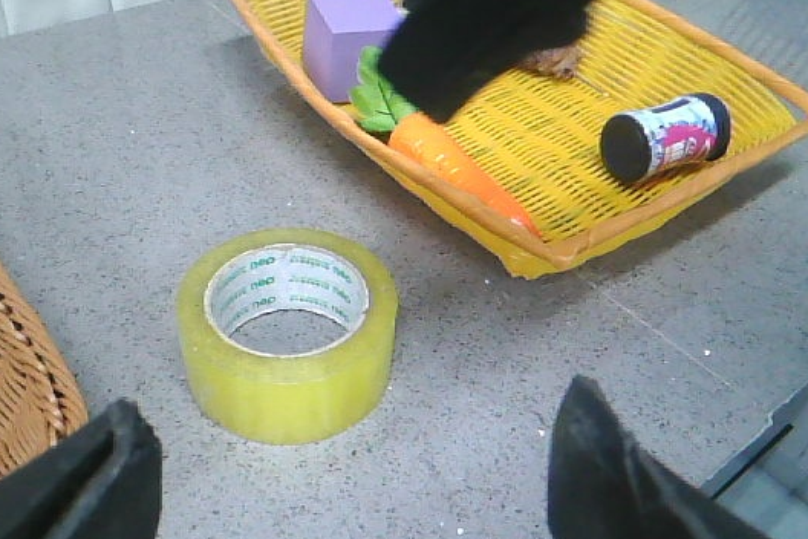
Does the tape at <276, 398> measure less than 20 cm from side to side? yes
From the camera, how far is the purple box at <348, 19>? It's about 21.1 in away.
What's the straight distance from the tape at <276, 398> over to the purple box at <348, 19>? It's about 12.3 in.
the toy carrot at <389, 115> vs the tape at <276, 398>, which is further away The farther one is the toy carrot.
